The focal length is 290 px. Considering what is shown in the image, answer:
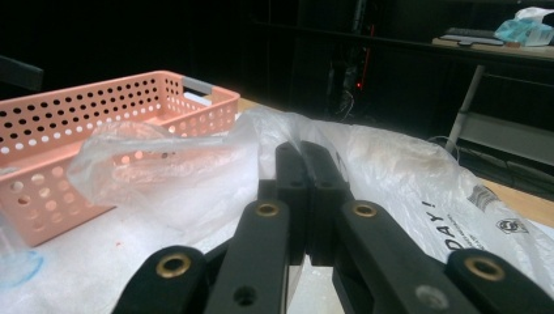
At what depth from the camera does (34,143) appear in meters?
0.402

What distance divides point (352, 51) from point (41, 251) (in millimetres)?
1928

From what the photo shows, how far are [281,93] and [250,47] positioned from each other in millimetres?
290

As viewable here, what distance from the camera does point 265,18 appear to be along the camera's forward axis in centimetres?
141.2

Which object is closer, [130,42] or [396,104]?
[130,42]

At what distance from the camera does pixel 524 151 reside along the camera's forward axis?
1357mm

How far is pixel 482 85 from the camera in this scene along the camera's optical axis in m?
1.343

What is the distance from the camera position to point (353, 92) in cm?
197.7

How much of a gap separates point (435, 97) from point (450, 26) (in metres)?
0.394

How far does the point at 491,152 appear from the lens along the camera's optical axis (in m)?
1.443

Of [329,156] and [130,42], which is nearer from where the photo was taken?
[329,156]

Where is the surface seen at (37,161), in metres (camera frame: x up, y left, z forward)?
(-0.007, 0.336, 0.395)

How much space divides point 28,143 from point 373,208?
0.494m

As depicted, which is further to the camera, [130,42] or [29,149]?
[130,42]

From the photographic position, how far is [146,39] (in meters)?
1.074

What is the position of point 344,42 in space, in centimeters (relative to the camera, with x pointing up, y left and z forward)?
(43.1, -25.5, 106.8)

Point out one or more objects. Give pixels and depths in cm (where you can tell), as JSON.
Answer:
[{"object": "small bluish clear ring", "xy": [17, 266]}, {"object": "pink perforated basket", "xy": [98, 106], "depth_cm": 45.2}, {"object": "crumpled clear plastic bag", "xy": [183, 177]}]

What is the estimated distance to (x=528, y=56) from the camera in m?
0.779
